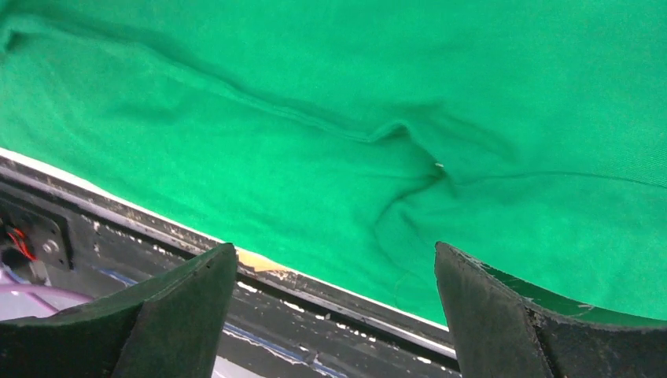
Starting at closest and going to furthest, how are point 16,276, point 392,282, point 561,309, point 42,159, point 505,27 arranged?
point 561,309, point 505,27, point 392,282, point 42,159, point 16,276

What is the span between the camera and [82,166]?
0.942 ft

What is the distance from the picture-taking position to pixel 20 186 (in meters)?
0.345

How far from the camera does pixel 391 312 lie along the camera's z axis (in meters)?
0.257

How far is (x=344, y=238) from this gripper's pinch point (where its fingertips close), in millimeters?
86

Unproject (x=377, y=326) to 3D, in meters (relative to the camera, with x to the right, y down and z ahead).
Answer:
(0.029, 0.105, 0.269)

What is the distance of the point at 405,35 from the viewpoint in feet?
0.554

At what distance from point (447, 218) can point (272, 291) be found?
0.539 feet

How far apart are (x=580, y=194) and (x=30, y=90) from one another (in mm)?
394

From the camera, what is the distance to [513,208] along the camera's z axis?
18.8 centimetres

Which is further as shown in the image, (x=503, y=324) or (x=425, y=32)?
(x=425, y=32)

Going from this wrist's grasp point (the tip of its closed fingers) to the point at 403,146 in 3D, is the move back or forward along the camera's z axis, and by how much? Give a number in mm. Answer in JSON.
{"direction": "forward", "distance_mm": 44}

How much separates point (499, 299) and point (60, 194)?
39.8 cm

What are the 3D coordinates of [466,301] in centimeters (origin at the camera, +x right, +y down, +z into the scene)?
(4.1, 3.5, 11.1)

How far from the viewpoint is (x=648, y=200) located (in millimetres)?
166

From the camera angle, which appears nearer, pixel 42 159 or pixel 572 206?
pixel 572 206

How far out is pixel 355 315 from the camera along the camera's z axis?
27.1cm

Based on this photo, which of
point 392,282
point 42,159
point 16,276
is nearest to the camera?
point 392,282

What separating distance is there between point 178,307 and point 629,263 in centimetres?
21.8

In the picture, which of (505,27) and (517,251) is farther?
(517,251)

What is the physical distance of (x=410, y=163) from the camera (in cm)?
19.5

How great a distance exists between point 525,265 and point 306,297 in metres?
0.164

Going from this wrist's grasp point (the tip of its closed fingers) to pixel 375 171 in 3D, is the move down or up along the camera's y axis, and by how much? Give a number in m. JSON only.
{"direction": "up", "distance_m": 0.040}

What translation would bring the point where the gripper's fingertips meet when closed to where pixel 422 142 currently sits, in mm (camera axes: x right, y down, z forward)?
(47, -55, 40)

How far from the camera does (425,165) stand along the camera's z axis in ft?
0.634

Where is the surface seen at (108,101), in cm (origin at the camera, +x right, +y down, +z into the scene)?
(-17.0, -6.8, 24.9)

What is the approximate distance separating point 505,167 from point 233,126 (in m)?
0.166
